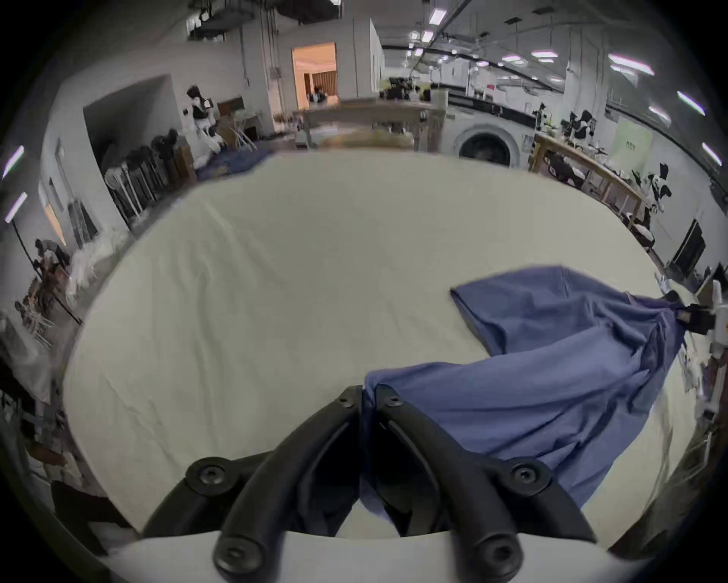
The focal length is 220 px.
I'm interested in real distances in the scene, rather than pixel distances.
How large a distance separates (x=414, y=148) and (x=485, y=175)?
901mm

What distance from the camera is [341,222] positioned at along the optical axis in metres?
0.361

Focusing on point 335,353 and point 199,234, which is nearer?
point 335,353

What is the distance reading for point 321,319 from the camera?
0.239 m

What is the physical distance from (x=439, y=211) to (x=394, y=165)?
30.0cm

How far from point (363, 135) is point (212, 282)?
1.774 meters

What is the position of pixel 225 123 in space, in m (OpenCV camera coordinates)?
(-2.510, -3.049, 2.571)

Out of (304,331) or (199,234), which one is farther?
(199,234)

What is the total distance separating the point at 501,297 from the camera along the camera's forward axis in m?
0.238

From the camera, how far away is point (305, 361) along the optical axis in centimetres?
20.8

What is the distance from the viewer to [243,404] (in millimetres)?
176

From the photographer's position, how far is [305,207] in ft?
1.322

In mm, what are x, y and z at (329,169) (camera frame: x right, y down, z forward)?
(-100, -357, 558)

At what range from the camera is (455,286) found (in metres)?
0.265

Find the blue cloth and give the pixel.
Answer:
[531,374]

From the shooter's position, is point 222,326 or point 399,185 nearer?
point 222,326

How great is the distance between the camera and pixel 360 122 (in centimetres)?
105.0

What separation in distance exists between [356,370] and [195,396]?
187 millimetres
